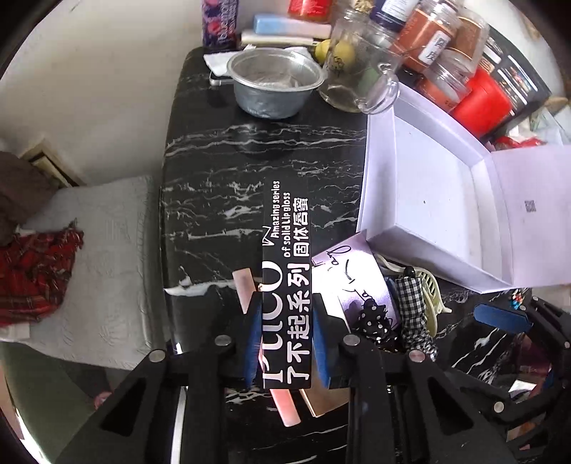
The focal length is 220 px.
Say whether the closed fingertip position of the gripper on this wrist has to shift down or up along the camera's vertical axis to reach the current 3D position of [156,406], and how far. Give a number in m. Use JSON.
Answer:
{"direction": "down", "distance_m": 0.016}

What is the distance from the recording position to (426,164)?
23.6cm

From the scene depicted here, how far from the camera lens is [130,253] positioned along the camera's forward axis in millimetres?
408

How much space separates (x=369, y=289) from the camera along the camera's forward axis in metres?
0.162

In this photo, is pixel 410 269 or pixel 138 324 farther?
pixel 138 324

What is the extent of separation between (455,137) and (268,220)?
33.4 cm

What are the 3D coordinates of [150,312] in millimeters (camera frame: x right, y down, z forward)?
(-294, 157, 399)

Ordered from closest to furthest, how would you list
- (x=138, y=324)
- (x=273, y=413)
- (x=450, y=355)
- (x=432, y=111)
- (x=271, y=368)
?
(x=271, y=368), (x=273, y=413), (x=450, y=355), (x=432, y=111), (x=138, y=324)

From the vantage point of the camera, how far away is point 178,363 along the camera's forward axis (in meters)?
0.066

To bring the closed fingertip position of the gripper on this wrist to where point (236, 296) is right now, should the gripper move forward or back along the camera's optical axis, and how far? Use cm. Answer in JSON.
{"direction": "forward", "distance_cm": 3.0}

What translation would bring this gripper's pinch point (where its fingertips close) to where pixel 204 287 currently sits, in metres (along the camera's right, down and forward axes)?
(-0.061, 0.001, 0.028)

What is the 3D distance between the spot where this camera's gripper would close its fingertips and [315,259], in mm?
45

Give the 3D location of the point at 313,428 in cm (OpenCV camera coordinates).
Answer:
(2.5, 16.4, 13.9)

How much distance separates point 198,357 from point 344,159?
0.216 metres

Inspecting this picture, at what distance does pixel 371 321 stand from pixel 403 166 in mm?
188

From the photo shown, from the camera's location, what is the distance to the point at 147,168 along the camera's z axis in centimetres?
53.8

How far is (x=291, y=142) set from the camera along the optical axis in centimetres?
20.7

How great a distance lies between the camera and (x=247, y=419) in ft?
0.440

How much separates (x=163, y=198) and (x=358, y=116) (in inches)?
9.71

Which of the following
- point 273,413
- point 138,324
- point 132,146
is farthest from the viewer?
point 132,146

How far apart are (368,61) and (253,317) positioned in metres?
0.242

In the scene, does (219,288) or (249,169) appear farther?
(249,169)

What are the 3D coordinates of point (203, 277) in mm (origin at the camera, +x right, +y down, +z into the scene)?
(-63, 28, 160)

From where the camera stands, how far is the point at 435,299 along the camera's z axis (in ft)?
0.557

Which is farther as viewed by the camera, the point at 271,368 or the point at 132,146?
the point at 132,146

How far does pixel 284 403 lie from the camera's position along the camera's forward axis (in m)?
0.133

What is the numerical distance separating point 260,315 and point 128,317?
1.465 feet
